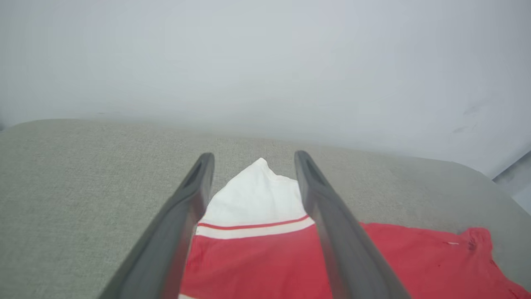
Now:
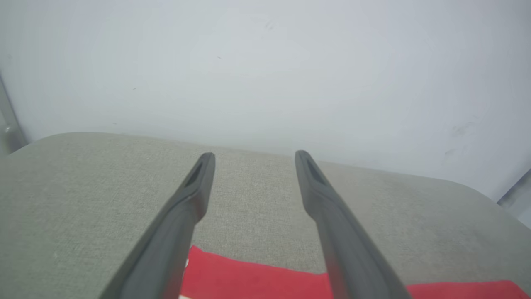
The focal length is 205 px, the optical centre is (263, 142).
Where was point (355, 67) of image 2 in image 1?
[369, 36]
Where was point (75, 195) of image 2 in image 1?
[35, 215]
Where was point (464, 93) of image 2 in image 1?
[486, 68]
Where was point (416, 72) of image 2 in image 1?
[438, 42]
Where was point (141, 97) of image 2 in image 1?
[115, 73]
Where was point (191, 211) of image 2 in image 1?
on the gripper
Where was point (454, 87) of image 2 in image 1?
[477, 61]
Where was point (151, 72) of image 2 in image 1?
[122, 42]
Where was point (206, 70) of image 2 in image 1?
[189, 39]
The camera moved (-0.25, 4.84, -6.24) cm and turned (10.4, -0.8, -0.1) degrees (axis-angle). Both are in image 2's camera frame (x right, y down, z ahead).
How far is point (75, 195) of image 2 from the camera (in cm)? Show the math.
In image 1: (35, 215)
Lens distortion: too large to triangulate
Depth ~ 26.2 cm
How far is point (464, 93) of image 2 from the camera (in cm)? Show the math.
In image 1: (486, 68)
Lens distortion: too large to triangulate
Depth ~ 62.0 cm
